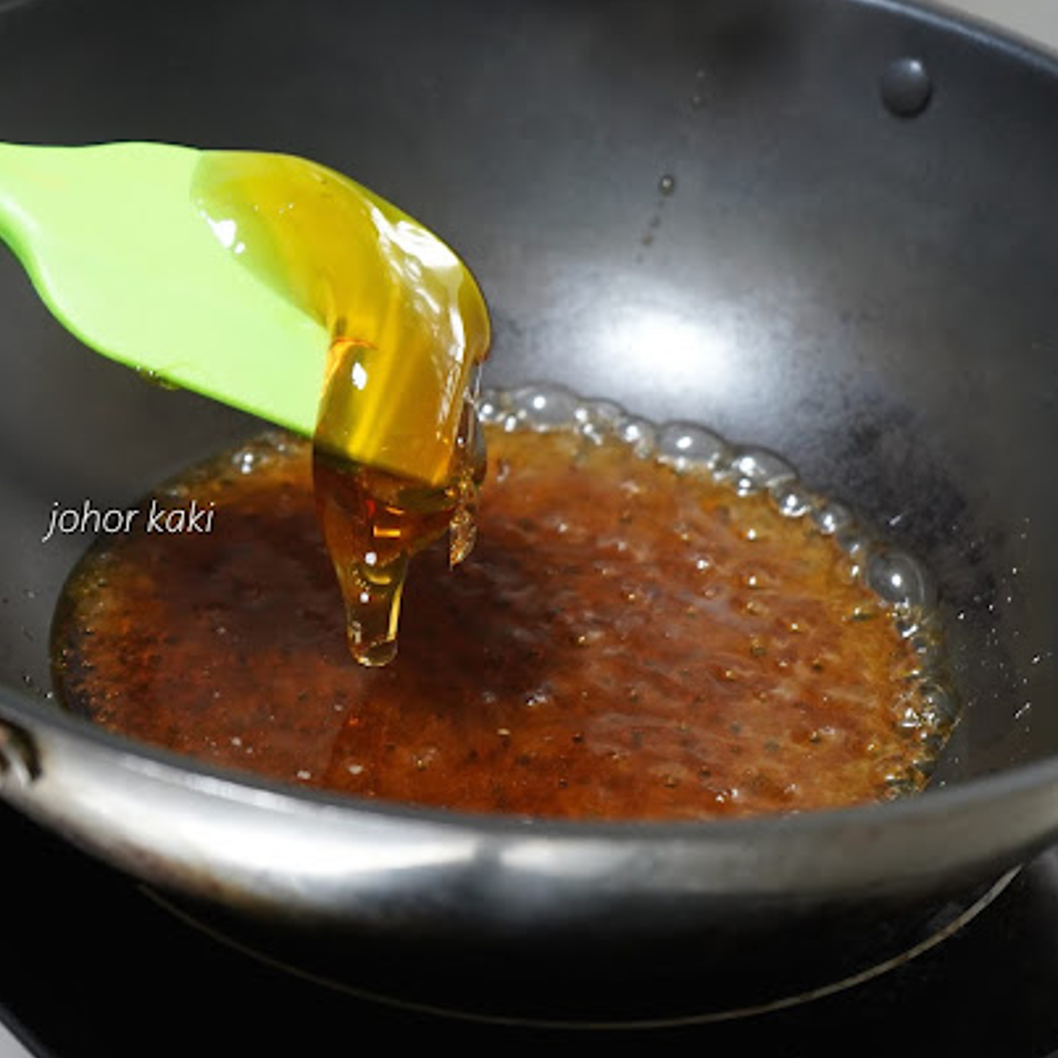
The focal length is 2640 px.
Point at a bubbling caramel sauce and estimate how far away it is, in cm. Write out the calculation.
Location: (527, 640)
Edge pixels: (53, 632), (930, 648)
Span in the image = sqrt((930 - 53)^2 + (648 - 632)^2) = 877 px
Real span: about 19.7 cm
Distance = focal length * real span / span in the image = 2640 * 19.7 / 877 = 59.3 cm
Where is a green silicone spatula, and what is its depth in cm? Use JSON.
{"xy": [85, 243], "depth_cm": 54.0}
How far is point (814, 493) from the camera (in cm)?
65.0
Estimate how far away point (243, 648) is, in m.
0.585
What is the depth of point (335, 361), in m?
0.543
